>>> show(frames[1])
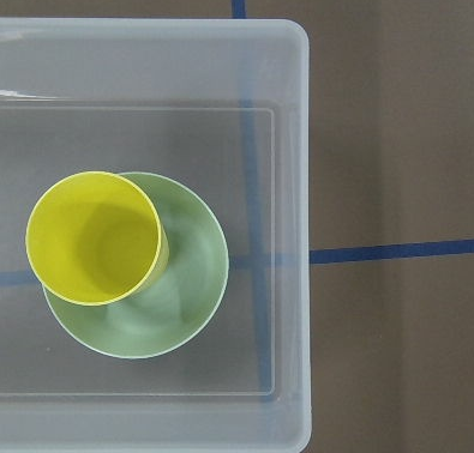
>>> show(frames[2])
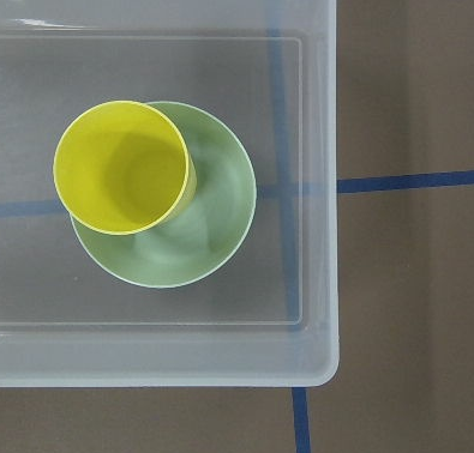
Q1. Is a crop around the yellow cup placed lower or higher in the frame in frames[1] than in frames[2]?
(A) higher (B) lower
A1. (B)

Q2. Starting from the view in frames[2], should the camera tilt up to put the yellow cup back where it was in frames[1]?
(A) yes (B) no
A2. (A)

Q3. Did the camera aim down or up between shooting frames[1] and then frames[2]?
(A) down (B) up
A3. (A)

